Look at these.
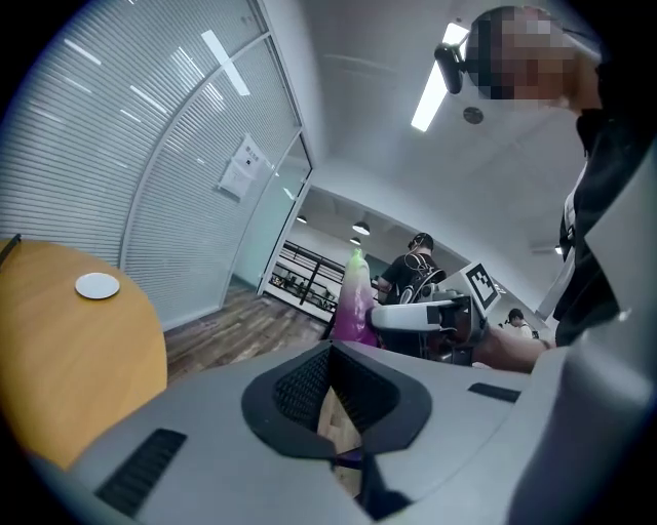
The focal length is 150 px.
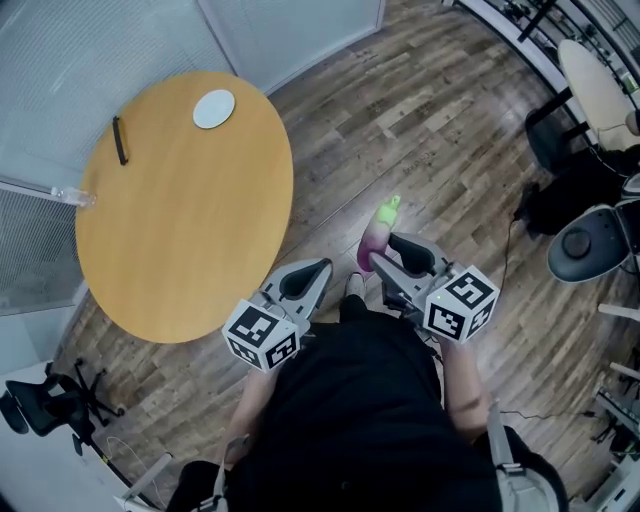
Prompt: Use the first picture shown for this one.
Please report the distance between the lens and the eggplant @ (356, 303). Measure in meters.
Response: 0.16

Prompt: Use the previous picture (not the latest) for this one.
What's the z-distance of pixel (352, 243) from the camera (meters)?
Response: 4.17

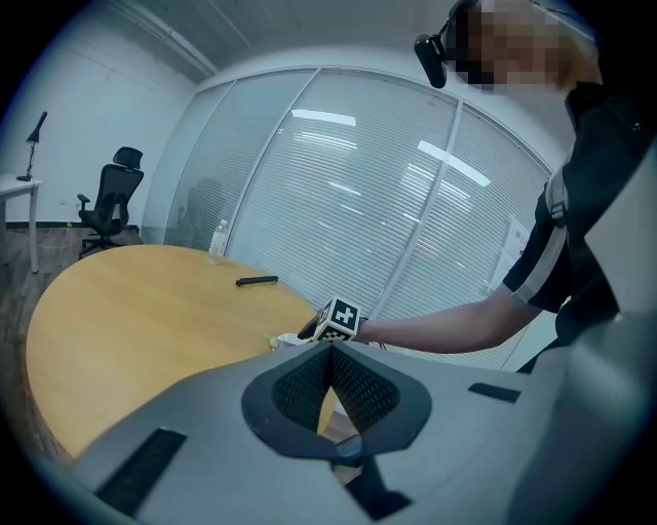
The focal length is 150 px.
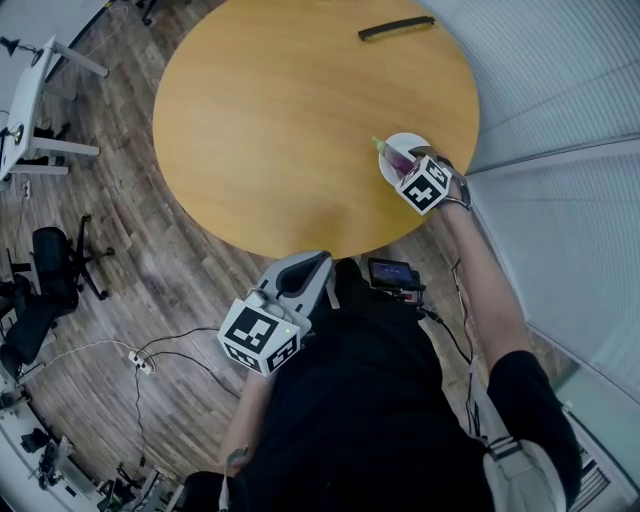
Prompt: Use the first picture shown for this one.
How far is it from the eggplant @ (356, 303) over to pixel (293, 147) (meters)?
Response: 2.17

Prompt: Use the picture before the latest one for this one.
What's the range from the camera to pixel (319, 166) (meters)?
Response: 0.81

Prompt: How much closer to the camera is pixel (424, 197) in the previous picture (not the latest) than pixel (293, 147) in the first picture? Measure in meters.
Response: 0.96

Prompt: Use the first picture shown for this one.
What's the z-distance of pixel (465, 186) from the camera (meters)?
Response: 2.06

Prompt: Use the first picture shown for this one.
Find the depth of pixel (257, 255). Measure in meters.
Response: 2.13

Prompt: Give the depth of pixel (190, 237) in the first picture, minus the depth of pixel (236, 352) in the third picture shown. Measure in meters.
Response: 0.57

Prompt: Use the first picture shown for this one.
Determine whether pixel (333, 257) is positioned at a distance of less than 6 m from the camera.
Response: yes

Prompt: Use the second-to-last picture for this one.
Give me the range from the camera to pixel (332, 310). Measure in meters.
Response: 0.28

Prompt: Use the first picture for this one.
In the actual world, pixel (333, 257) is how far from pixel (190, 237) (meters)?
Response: 3.46

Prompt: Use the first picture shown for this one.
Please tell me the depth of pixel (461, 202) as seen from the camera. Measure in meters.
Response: 2.34

